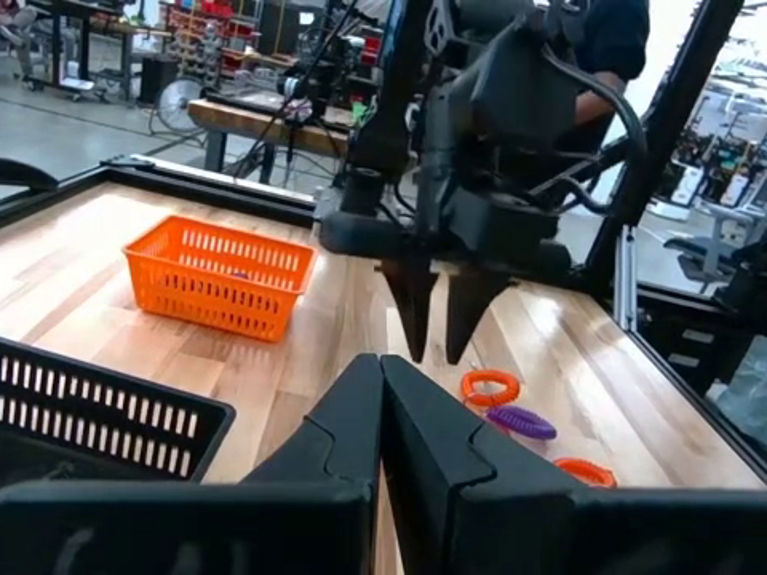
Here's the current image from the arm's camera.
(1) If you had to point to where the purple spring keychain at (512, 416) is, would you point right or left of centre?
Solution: right
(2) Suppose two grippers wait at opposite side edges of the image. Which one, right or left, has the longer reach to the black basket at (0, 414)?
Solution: right
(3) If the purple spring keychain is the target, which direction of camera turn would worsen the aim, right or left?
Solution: left
